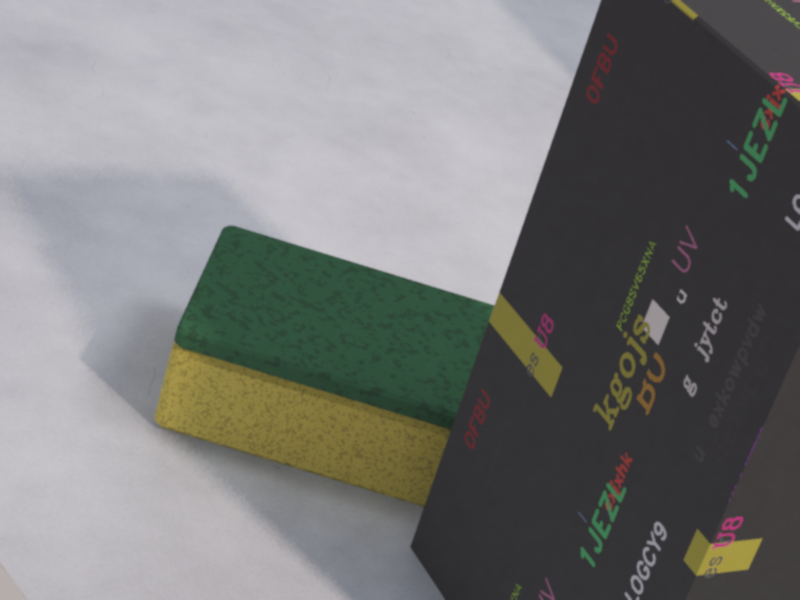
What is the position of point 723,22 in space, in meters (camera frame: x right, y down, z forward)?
(0.071, -0.061, 0.424)

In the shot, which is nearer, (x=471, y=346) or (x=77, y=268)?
(x=471, y=346)

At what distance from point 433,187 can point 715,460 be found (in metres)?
0.324

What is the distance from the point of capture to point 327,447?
0.547 metres

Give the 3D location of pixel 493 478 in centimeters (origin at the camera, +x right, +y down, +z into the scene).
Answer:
(2.4, 4.6, 49.8)

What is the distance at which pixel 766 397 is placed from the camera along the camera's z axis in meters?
0.406

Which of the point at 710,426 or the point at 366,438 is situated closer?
the point at 710,426

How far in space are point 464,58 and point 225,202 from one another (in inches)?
8.06

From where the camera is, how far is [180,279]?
0.625 m

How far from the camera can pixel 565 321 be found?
469 millimetres

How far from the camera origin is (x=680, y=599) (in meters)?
0.432

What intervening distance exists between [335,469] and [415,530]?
0.095 feet

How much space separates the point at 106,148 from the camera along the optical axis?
27.03 inches

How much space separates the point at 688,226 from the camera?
0.427 meters

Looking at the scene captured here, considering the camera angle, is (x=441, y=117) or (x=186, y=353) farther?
(x=441, y=117)

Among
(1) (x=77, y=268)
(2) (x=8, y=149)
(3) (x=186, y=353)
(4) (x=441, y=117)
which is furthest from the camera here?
(4) (x=441, y=117)

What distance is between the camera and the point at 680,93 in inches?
16.87

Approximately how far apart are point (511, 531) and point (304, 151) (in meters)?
0.270

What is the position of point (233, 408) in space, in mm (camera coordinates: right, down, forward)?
(-47, 31, 545)

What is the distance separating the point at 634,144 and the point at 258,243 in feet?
0.573

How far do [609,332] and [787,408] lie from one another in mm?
58

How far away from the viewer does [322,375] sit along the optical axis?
536 mm

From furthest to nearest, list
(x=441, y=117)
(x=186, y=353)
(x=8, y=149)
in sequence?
(x=441, y=117), (x=8, y=149), (x=186, y=353)
